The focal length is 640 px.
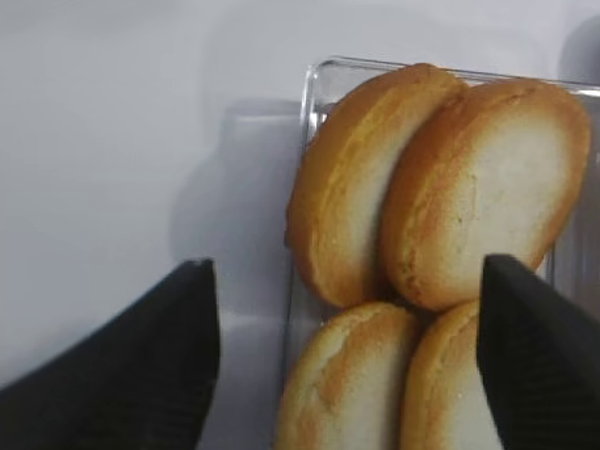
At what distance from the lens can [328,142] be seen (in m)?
0.21

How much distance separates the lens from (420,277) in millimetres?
225

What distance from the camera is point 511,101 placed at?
21.7 cm

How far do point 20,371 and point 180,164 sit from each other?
4.25 inches

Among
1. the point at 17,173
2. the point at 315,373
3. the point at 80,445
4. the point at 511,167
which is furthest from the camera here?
the point at 17,173

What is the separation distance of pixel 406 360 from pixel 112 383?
17.4 centimetres

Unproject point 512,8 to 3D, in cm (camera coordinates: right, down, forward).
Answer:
(10.0, -10.2, 29.3)

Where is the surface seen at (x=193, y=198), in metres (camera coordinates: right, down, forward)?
(-0.047, -0.012, 0.287)

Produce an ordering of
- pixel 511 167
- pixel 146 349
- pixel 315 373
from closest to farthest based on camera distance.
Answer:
pixel 146 349 → pixel 315 373 → pixel 511 167

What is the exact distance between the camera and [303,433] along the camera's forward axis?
8.03 inches

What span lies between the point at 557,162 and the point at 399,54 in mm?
92

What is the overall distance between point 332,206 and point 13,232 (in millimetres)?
152

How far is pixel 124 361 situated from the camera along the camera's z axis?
0.08 metres

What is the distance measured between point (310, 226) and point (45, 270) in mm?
134

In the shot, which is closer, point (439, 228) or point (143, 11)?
point (439, 228)

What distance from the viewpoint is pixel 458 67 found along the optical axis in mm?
291

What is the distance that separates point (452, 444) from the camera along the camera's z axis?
0.22m

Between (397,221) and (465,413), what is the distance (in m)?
0.07

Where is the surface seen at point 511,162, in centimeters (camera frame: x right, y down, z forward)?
(7.7, -2.3, 22.8)

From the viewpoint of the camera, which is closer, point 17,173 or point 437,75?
point 437,75

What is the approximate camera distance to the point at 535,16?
0.960 feet

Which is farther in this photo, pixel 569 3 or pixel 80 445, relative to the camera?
pixel 569 3

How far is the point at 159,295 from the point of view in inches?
4.06
